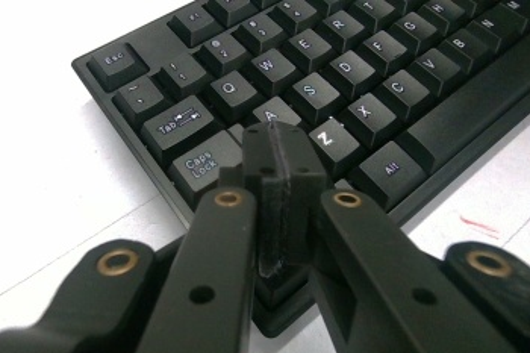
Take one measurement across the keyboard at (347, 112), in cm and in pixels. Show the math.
Actual size ≈ 16.1 cm
Opposite edges: (105, 112), (529, 112)
Apparent size = 529 − 105 = 424 px
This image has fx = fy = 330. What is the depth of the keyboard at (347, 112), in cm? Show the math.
Depth = focal length × actual size ÷ apparent size = 330 × 16.1 ÷ 424 = 12.5 cm
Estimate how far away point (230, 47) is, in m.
0.129
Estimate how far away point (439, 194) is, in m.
0.124
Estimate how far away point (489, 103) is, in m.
0.122
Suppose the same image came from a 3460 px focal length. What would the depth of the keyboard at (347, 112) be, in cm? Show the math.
Depth = focal length × actual size ÷ apparent size = 3460 × 16.1 ÷ 424 = 131.4 cm
